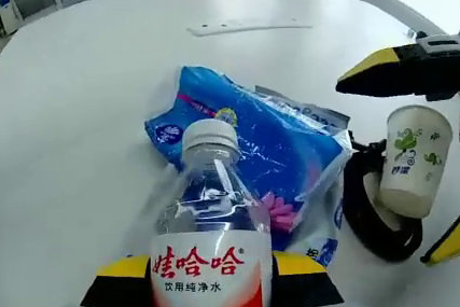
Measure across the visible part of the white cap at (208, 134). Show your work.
True size ≈ 2.8 cm
Edge pixels: (183, 134), (236, 134)
Apparent size = 236 − 183 = 53 px
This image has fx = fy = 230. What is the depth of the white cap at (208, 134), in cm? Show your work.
Depth = focal length × true size ÷ apparent size = 230 × 2.8 ÷ 53 = 12.2 cm
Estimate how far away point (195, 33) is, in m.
0.335
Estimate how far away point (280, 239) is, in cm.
13.6
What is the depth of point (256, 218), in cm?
8.8
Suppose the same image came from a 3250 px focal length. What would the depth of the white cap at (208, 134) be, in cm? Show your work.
Depth = focal length × true size ÷ apparent size = 3250 × 2.8 ÷ 53 = 171.7 cm
